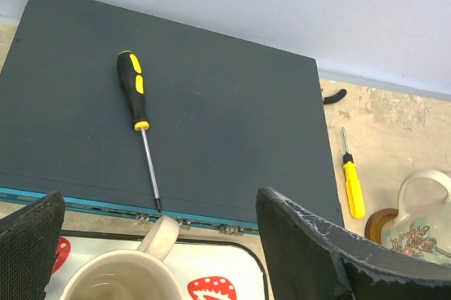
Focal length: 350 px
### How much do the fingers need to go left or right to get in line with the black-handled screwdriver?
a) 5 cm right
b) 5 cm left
b

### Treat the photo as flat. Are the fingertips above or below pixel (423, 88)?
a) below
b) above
a

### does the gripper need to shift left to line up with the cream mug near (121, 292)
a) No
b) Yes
b

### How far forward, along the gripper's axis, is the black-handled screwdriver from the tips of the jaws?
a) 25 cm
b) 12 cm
a

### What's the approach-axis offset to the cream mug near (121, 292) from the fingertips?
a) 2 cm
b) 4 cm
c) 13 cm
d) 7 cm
b

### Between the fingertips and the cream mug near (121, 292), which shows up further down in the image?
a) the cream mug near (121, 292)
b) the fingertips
a

